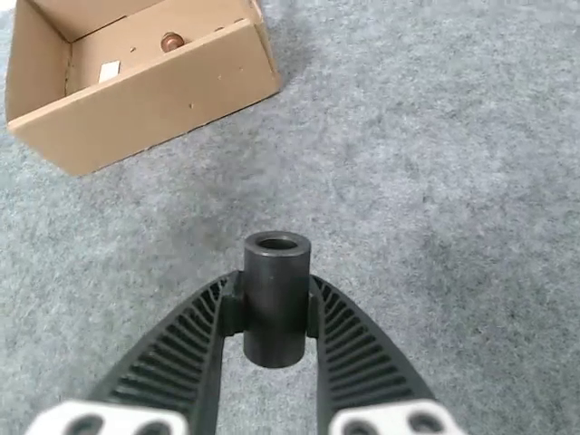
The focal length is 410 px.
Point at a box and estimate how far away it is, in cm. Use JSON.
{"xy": [83, 122], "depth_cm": 29.3}
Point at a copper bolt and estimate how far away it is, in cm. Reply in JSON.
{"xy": [174, 40], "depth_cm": 35.9}
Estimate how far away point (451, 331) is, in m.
0.222
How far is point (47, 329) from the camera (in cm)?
28.0
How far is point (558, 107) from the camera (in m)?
0.266
